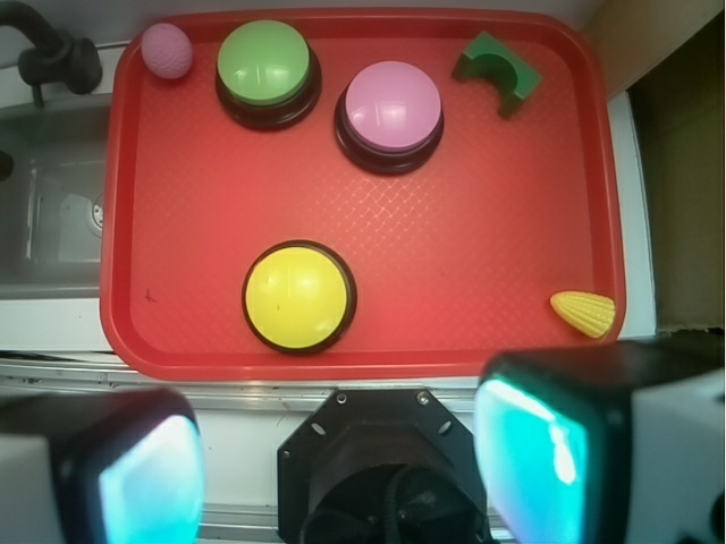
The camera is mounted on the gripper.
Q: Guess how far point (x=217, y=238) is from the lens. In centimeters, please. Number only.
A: 30.3
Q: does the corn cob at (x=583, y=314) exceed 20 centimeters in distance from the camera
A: yes
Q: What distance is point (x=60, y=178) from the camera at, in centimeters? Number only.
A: 31.4
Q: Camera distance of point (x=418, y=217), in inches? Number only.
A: 12.0
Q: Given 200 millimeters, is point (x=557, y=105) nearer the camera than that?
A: no
